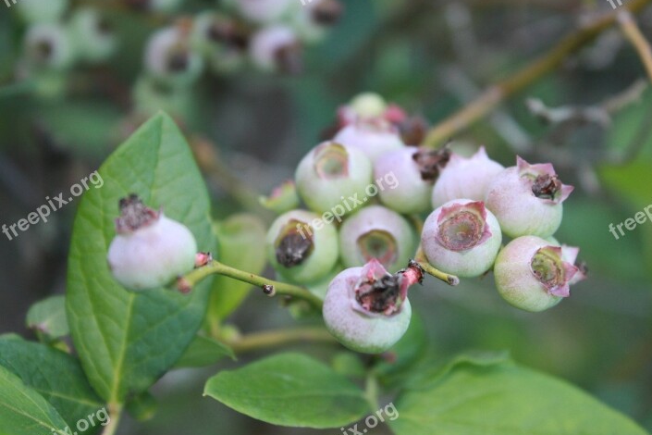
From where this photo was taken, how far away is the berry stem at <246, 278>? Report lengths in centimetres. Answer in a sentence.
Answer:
The berry stem at <246, 278> appears at a camera distance of 13.4 cm.
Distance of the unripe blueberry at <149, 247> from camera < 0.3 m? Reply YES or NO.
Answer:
YES
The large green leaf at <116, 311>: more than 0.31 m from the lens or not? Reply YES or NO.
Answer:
NO
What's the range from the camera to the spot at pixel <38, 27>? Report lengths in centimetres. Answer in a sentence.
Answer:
The spot at pixel <38, 27> is at a depth of 20.6 cm.
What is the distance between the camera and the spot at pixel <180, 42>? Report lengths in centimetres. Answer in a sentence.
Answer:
The spot at pixel <180, 42> lies at roughly 20.7 cm from the camera.
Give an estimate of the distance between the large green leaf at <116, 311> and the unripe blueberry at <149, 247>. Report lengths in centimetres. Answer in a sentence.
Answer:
The straight-line distance between the large green leaf at <116, 311> and the unripe blueberry at <149, 247> is 2.3 cm.
